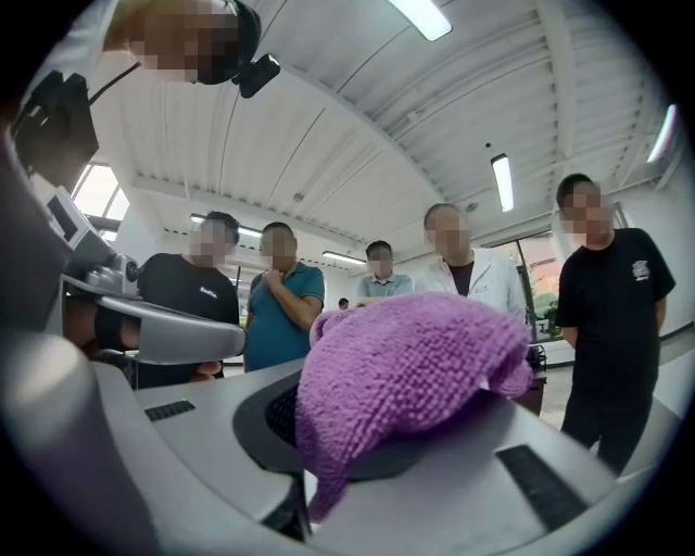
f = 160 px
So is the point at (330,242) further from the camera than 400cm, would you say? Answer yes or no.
no
